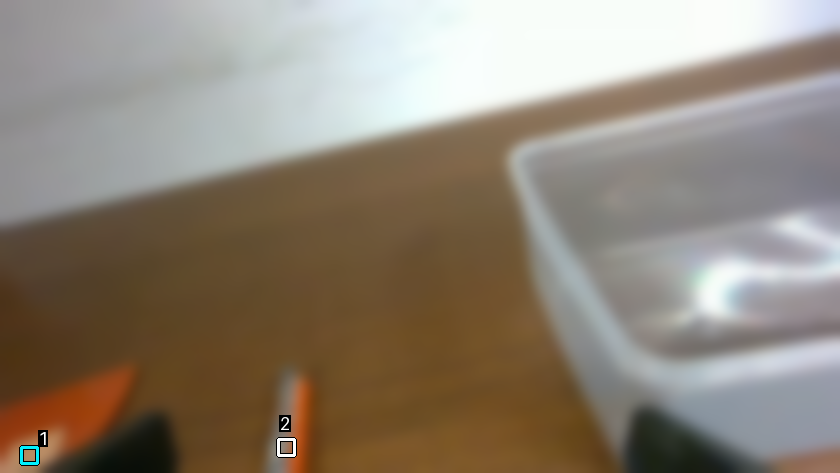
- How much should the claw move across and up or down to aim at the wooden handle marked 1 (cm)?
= left: 25.0; down: 18.0
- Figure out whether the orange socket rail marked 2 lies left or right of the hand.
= left
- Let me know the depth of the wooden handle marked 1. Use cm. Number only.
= 31.4
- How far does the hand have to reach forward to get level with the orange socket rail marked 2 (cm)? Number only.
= 12.6
